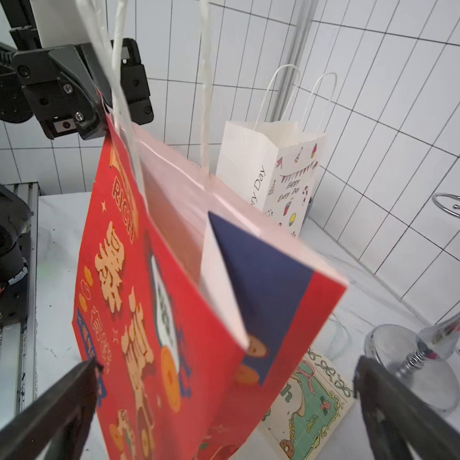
- EE-frame delta to the red paper bag at (145, 295) (cm): left: 3.9, up: 0.4, forward: 3.5
